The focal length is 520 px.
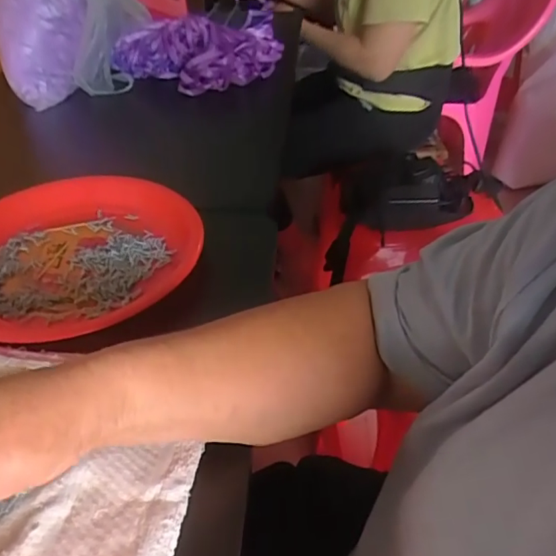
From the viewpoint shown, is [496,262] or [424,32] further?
[424,32]

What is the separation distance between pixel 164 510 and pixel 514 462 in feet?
0.587

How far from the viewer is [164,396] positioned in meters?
0.267

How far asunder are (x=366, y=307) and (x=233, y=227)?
0.167 metres

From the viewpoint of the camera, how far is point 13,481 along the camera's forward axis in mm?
207

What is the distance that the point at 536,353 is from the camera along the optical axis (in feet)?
0.810

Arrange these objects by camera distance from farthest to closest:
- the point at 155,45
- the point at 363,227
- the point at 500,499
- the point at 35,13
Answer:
the point at 363,227
the point at 155,45
the point at 35,13
the point at 500,499

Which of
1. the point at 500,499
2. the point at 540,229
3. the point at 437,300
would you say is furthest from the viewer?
the point at 437,300

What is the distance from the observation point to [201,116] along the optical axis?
0.875 m

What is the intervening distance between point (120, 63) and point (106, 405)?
0.695 m

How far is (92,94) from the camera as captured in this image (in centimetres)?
77.5

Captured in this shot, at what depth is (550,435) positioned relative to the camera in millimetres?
224

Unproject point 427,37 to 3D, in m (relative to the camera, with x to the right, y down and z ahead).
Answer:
(0.315, -0.511, 1.127)

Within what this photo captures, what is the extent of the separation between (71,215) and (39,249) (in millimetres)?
62

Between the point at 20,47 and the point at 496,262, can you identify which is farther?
the point at 20,47

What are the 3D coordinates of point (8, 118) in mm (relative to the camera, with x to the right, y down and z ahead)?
(-455, -270, 860)

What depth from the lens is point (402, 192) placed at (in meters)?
1.020

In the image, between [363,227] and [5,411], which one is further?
[363,227]

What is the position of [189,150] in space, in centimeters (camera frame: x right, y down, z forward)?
(-16.9, -24.4, 99.1)

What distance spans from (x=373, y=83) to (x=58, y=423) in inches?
42.46

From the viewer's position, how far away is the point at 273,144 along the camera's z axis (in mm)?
1094

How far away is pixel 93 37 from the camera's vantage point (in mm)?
721

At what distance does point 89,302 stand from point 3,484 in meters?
0.232
